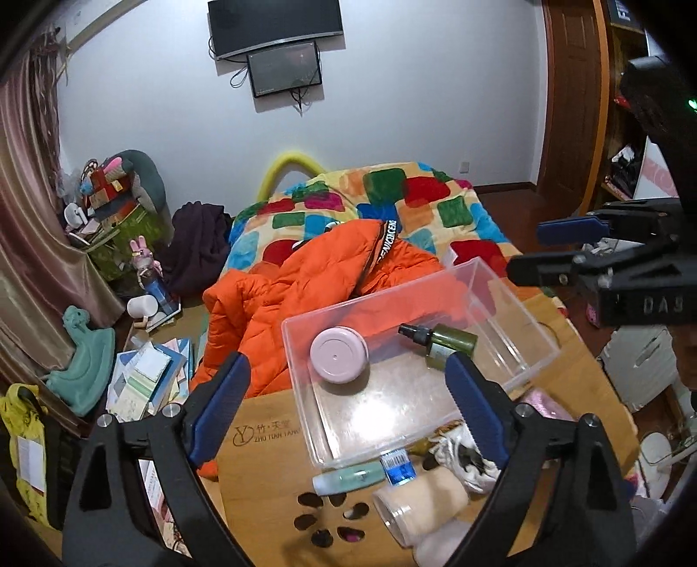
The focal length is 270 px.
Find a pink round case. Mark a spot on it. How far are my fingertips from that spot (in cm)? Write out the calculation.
Where the fingertips would meet: at (348, 351), depth ≈ 13.1 cm
Pink round case: at (339, 360), depth ≈ 27.2 cm
Forward = object depth - fingertip depth = 27.2 - 13.1 = 14.1 cm
Right of the fingertips ≈ -1.0 cm
Down from the fingertips ≈ 4.8 cm
Distance = √(forward² + right² + down²) = √(14.1² + (-1.0)² + 4.8²) = 14.9 cm
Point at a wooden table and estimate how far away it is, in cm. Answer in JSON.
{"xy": [261, 470], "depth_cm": 22.6}
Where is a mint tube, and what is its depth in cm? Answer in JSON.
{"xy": [348, 477], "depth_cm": 20.8}
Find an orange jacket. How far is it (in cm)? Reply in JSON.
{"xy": [304, 297], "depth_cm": 36.8}
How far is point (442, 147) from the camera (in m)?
1.704
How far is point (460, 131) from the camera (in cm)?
163.5
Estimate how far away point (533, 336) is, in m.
0.237
